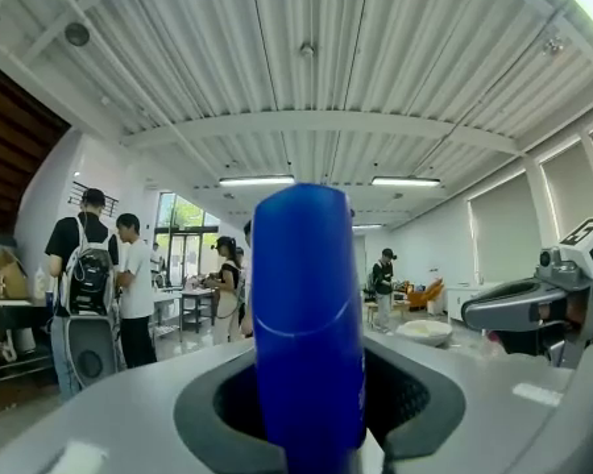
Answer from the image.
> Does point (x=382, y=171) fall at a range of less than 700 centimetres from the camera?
yes
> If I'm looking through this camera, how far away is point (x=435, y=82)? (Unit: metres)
1.340
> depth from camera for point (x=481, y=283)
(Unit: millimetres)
2869
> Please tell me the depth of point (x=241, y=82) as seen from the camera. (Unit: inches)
62.1
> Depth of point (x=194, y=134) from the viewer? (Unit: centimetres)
205.4
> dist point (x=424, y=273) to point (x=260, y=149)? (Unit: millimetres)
5146
